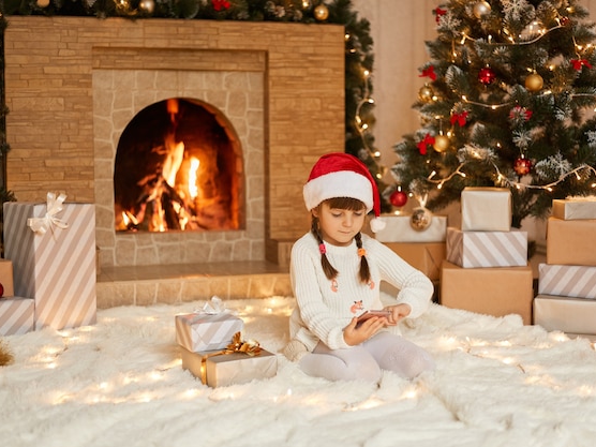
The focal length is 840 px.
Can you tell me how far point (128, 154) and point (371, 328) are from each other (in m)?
2.94

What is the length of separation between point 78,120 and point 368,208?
7.58ft

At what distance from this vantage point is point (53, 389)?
110 inches

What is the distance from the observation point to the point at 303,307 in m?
3.03

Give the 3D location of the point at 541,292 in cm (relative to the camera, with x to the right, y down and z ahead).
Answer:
(116, 33, 399)

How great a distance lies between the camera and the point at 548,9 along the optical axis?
14.5 ft

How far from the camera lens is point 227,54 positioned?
5.20 metres

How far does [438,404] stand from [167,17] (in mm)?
3186

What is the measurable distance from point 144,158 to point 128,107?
1.24 ft

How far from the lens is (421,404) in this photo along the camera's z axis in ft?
8.54

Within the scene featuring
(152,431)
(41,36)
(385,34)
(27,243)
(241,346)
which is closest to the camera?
(152,431)

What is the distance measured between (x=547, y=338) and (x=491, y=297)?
21.0 inches

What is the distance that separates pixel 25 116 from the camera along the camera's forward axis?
15.6 ft

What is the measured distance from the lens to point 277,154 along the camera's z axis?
520 cm

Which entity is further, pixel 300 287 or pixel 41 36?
pixel 41 36

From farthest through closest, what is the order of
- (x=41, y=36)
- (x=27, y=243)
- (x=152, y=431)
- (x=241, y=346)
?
(x=41, y=36) → (x=27, y=243) → (x=241, y=346) → (x=152, y=431)

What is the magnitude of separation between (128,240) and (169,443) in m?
2.99

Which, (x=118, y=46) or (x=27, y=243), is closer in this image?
(x=27, y=243)

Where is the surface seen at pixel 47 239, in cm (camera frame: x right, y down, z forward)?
(-112, 7, 379)

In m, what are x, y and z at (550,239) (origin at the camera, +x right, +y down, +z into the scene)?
(1.19, 0.08, 3.96)

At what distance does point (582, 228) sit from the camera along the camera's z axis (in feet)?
12.8

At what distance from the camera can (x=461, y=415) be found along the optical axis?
2.46 metres
